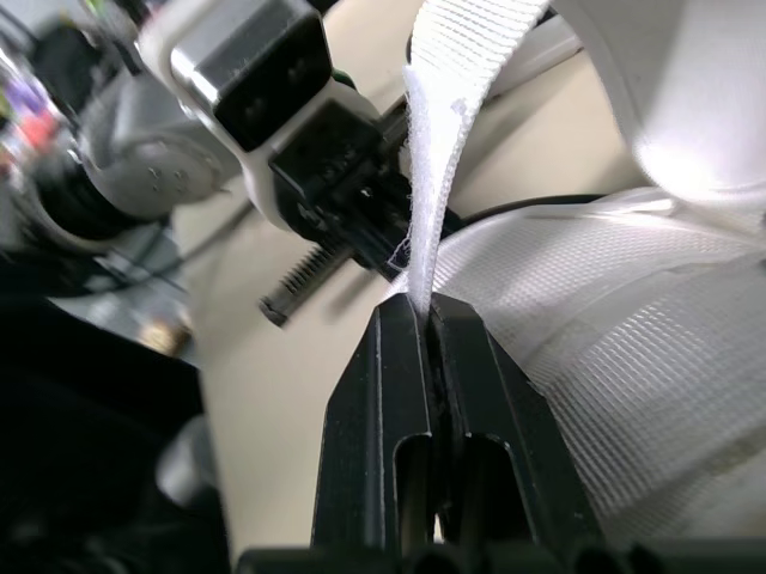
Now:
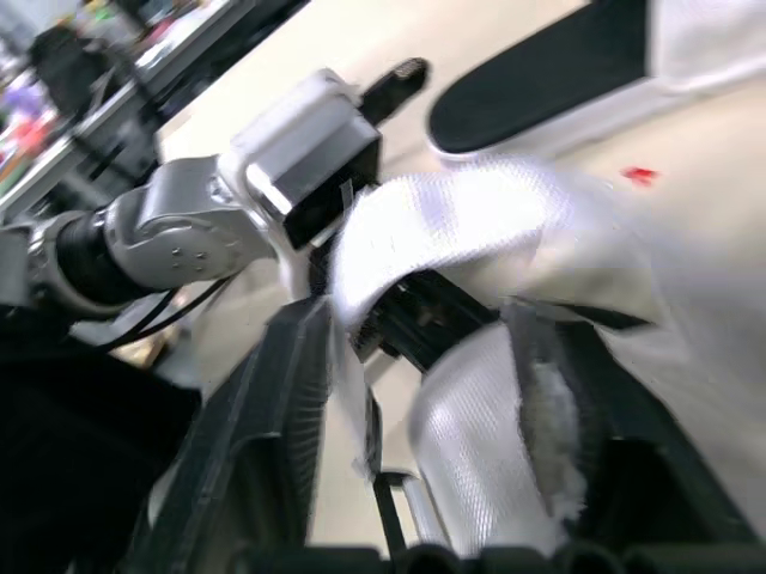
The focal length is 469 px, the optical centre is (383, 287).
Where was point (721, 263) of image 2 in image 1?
hidden
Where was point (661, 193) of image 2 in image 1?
hidden
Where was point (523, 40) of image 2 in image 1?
out of view
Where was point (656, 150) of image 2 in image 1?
hidden
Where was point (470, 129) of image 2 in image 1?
hidden
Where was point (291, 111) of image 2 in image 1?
out of view
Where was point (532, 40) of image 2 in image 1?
out of view
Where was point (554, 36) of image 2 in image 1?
out of view
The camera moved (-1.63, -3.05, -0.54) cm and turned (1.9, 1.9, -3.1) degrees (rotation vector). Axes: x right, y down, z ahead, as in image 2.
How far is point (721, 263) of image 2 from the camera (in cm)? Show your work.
Same point in image 1: hidden, so can't triangulate
Estimated depth ≈ 16.6 cm
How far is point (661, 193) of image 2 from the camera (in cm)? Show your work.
Same point in image 1: hidden, so can't triangulate
Estimated depth ≈ 19.4 cm
